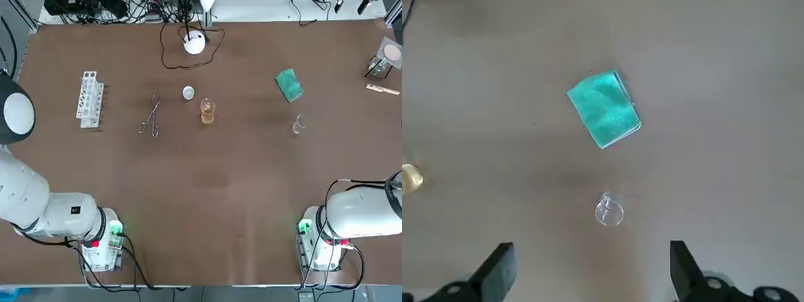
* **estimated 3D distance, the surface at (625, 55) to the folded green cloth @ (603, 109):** 12.3cm
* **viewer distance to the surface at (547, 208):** 65.0cm
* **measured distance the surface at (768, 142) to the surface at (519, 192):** 58.2cm
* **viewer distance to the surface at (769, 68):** 53.2cm
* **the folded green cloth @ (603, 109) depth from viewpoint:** 57.2cm
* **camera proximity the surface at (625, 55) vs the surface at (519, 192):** The surface at (625, 55)
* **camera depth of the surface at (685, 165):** 59.2cm
